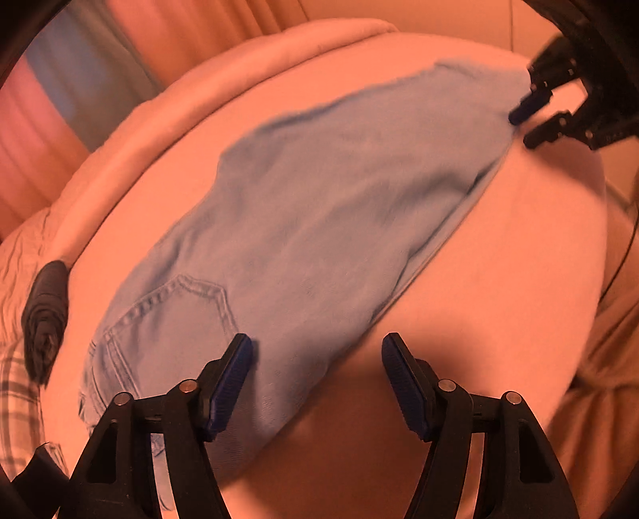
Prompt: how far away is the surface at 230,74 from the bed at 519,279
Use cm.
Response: Around 62.3 centimeters, point to point.

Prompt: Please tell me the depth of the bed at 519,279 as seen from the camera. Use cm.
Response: Estimated at 12.3 centimeters.

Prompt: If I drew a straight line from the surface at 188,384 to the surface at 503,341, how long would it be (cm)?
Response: Approximately 16.3 centimeters.

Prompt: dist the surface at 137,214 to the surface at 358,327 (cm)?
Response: It's about 36.2 centimeters.

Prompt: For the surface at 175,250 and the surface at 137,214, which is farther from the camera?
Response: The surface at 137,214, it's more distant.

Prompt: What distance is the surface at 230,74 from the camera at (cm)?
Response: Maybe 39.5 centimeters.

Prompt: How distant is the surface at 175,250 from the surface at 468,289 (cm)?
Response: Just about 21.5 centimeters.

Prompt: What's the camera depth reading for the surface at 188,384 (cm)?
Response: 7.5 centimeters.

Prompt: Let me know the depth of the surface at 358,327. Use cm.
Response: It's 13.1 centimeters away.

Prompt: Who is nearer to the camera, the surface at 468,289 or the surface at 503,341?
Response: The nearer one is the surface at 503,341.

